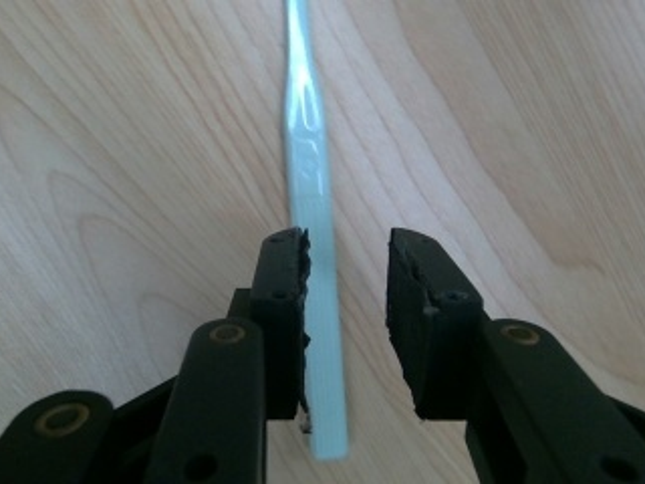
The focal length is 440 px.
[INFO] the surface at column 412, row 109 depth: 135 mm
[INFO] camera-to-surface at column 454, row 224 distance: 141 mm
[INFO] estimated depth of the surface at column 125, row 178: 128 mm
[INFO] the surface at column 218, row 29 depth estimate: 125 mm
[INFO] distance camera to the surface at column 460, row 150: 138 mm
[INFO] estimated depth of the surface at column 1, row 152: 123 mm
